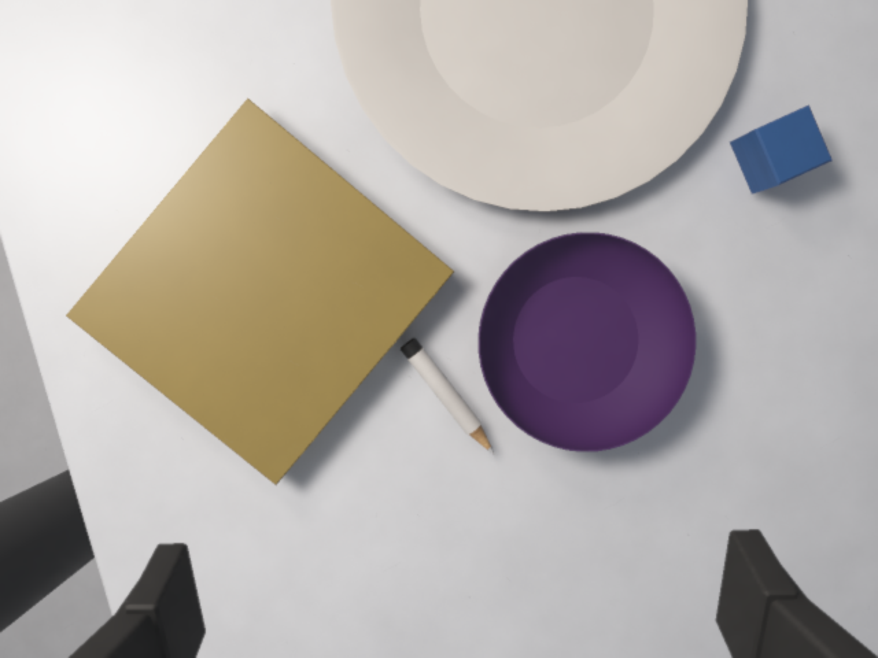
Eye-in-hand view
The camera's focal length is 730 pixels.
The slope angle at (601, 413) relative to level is 35°.
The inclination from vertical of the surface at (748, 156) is 0°.
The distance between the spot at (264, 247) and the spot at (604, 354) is 23 cm.
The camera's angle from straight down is 3°.
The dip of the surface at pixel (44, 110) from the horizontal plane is 0°.
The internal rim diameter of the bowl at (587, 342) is 13 cm.
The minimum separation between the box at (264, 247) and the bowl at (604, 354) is 3 cm.
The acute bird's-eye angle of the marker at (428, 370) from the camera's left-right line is 52°.
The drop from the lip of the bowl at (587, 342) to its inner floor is 3 cm.
